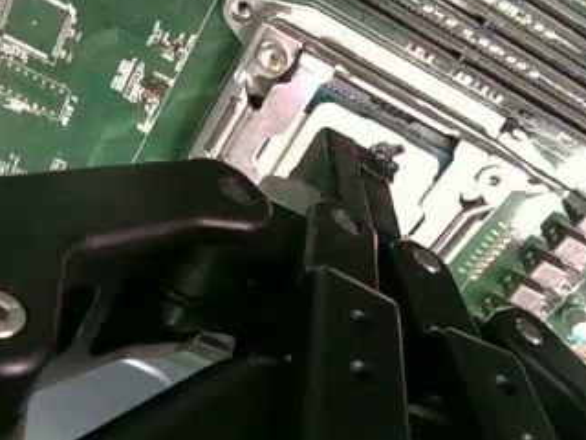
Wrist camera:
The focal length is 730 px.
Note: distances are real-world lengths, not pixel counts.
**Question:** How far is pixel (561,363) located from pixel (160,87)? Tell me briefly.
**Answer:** ~5.0 in

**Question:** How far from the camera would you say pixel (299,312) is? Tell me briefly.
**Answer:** Roughly 3.7 in from the viewpoint.

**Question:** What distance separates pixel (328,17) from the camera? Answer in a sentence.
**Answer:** Pixel (328,17) sits about 7.2 in away.

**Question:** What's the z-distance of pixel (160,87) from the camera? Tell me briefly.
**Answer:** Depth: 7.7 in.

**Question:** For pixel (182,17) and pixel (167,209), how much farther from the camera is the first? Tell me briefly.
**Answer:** 3.4 in farther.

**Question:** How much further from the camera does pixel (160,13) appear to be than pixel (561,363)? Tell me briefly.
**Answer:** Just about 2.8 in.

